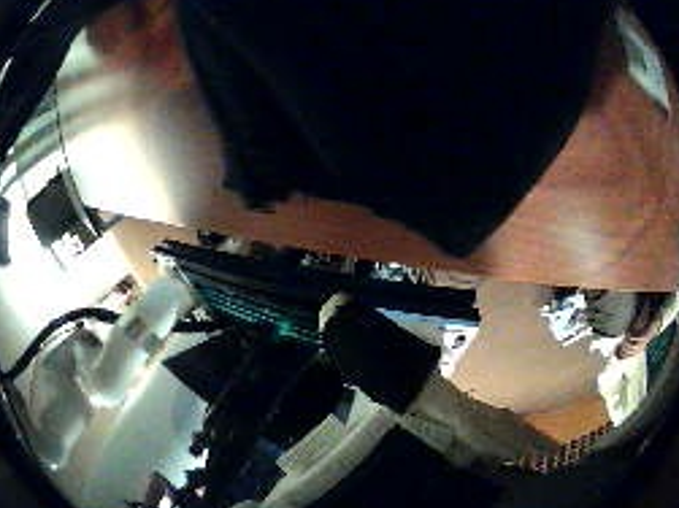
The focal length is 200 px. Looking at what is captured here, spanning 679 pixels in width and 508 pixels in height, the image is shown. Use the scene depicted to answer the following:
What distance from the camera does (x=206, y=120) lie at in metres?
0.075

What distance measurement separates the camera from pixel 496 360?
1.374 meters

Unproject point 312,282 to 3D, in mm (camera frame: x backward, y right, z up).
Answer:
(-244, -32, -34)

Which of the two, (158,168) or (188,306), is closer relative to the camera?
(158,168)

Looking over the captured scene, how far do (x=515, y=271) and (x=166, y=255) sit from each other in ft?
1.605

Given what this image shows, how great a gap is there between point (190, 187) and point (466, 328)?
26.0cm

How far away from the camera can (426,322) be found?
190 millimetres

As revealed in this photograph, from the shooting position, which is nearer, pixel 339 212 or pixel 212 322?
pixel 339 212

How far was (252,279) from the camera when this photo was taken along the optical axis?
262mm

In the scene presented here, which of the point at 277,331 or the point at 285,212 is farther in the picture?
the point at 277,331

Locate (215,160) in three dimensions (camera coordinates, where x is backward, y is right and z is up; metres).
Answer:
(-0.090, -0.066, 0.048)

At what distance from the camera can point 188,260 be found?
0.306 m

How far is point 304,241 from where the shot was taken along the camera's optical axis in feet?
0.345

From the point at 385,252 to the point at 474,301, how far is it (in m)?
0.170

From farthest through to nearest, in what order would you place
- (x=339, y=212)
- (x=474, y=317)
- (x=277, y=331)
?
(x=277, y=331), (x=474, y=317), (x=339, y=212)

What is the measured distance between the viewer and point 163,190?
122 millimetres

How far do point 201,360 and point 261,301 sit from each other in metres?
0.267

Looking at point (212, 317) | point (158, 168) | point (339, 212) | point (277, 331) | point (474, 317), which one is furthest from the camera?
point (212, 317)

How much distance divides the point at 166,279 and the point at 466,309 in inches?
20.32

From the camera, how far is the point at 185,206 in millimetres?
123

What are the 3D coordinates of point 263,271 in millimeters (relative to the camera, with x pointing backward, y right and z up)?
(-269, -103, -25)

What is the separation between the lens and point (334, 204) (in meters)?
0.085

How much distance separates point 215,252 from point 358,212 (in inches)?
12.65
